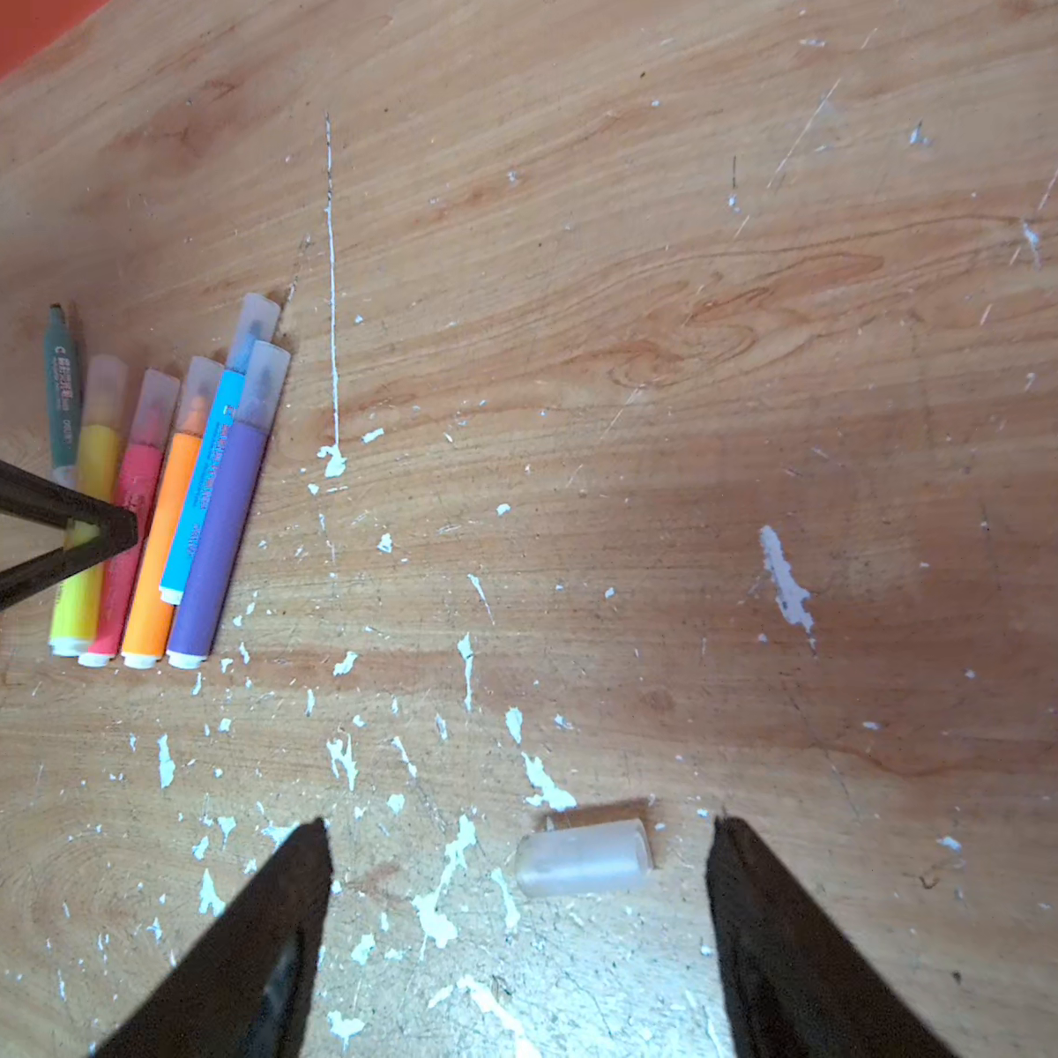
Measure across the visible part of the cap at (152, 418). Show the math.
Physical span ~ 3.5 cm
Edges: (146, 444), (164, 373)
Apparent span = sqrt((164 - 146)**2 + (444 - 373)**2) = 73 px
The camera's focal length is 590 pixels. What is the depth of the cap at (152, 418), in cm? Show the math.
Distance = focal length * physical span / apparent span = 590 * 3.5 / 73 = 28.3 cm
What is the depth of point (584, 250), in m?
0.21
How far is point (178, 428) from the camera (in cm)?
27.5
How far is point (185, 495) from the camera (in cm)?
26.4
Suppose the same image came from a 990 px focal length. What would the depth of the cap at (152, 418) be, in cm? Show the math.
Distance = focal length * physical span / apparent span = 990 * 3.5 / 73 = 47.5 cm
